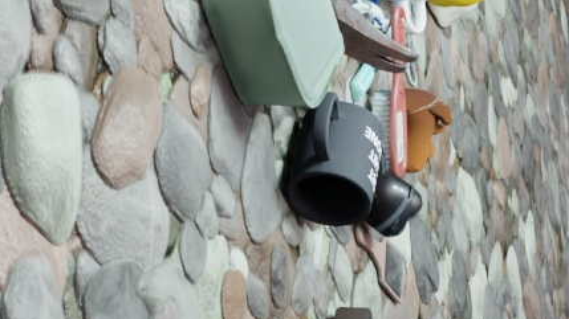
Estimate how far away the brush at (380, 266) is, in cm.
118.8
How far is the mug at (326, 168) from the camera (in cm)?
100.2
